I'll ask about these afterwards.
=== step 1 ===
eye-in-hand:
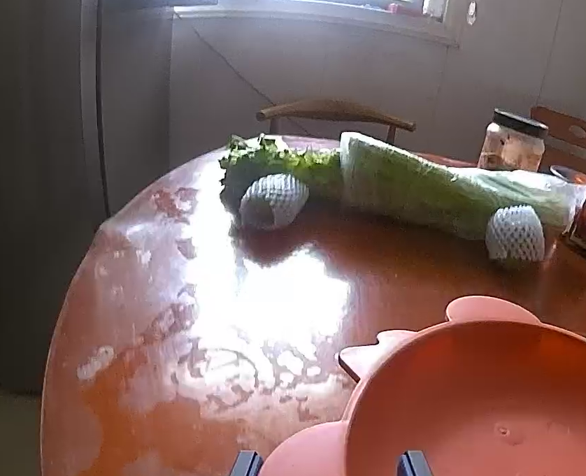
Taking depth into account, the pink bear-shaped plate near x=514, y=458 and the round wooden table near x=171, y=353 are 21 centimetres apart.
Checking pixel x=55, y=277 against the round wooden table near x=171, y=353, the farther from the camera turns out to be pixel x=55, y=277.
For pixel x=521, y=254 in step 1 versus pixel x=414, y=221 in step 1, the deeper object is pixel x=414, y=221 in step 1.
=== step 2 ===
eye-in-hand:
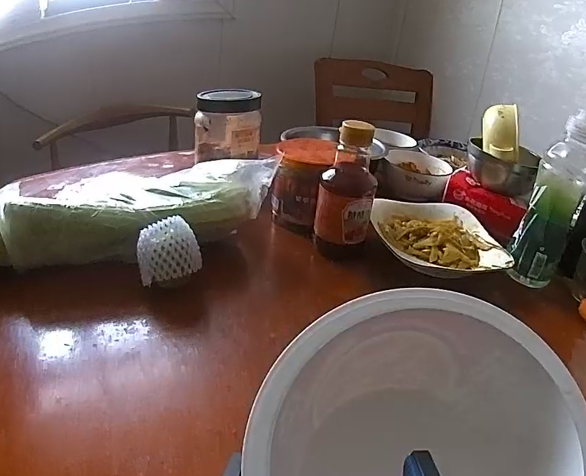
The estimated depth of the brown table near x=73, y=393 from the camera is 29 centimetres.
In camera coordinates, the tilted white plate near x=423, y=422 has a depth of 14 centimetres.
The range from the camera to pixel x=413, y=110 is 138 centimetres.
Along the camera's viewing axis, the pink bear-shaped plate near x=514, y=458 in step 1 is 13 centimetres out.
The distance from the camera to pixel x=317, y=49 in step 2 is 142 centimetres.
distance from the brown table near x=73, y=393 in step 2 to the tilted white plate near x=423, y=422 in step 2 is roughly 28 centimetres
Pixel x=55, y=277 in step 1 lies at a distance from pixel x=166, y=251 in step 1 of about 67 centimetres.
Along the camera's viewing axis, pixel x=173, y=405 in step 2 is 29 centimetres out.
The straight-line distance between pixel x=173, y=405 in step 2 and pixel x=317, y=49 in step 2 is 138 centimetres.
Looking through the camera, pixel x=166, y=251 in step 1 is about 38 centimetres away.
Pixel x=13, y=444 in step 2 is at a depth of 25 centimetres.
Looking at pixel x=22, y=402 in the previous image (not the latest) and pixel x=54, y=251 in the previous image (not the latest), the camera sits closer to pixel x=54, y=251 in the previous image (not the latest).
